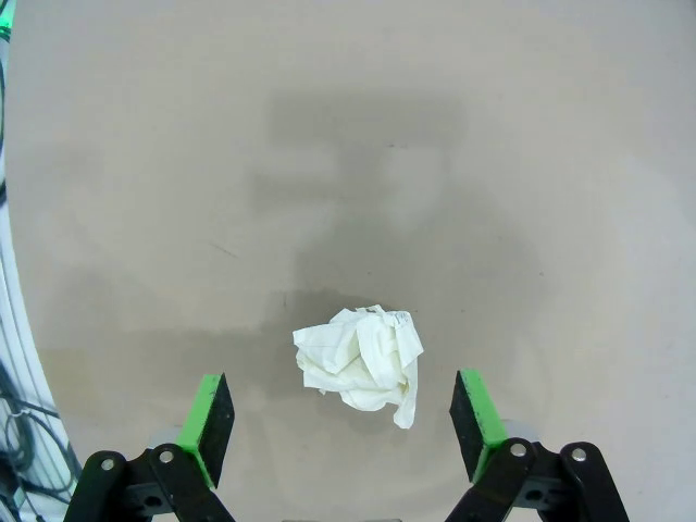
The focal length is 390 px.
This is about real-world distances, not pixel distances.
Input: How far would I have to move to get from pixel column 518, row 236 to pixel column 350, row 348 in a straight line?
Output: It comes to 8.6 cm.
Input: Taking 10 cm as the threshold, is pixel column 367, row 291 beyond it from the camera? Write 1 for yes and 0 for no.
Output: 1
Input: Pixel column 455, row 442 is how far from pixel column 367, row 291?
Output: Around 9.2 cm, point to point.
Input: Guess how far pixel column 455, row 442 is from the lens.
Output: It's about 18.3 cm away.
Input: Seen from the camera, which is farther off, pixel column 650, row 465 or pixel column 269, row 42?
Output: Pixel column 650, row 465 is deeper.
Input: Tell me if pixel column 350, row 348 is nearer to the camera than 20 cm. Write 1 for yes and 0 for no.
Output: 1
